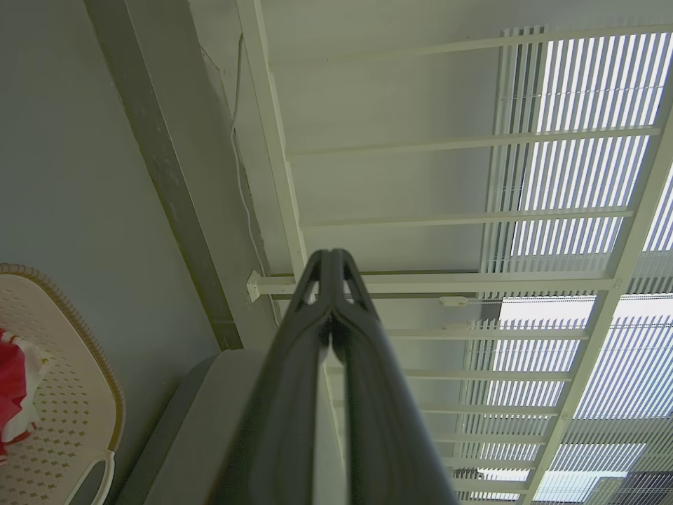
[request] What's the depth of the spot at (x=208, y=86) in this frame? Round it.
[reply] 0.79 meters.
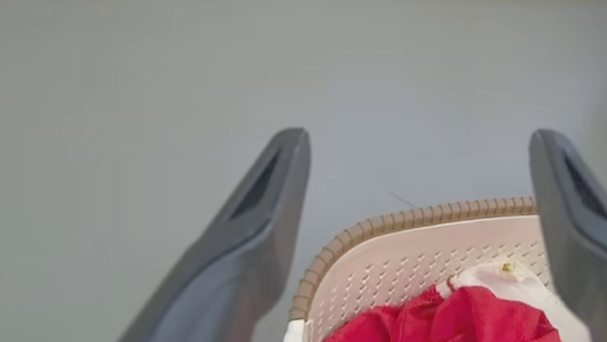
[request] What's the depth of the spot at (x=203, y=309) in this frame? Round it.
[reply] 0.08 meters.
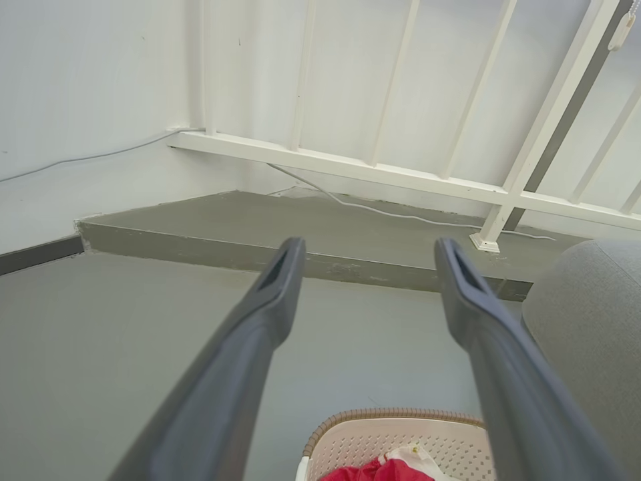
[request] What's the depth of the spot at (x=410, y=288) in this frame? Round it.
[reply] 0.81 meters.
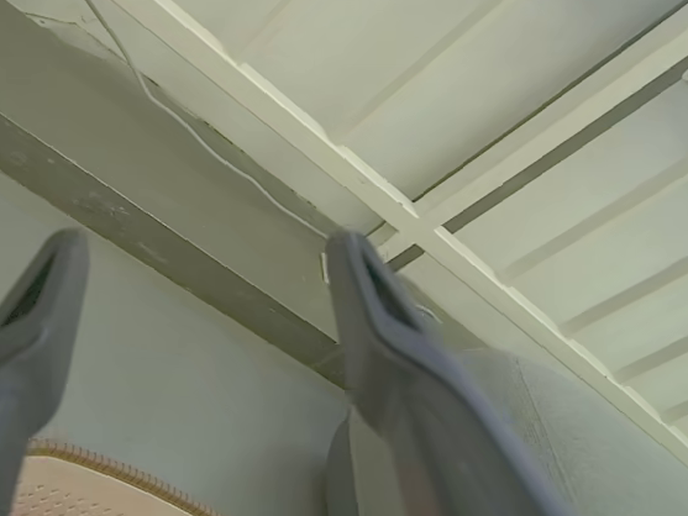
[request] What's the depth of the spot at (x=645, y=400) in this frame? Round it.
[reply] 1.36 meters.
